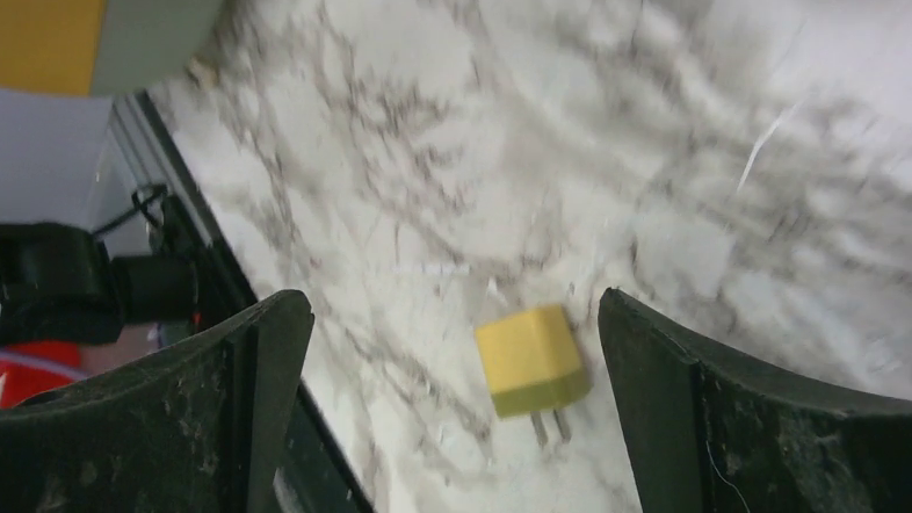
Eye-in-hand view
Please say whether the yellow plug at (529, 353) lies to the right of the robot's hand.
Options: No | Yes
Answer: Yes
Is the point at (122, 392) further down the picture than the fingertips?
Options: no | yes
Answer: yes
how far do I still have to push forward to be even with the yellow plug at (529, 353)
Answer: 2.2 cm.
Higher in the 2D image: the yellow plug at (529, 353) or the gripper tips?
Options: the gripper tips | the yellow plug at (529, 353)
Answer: the gripper tips
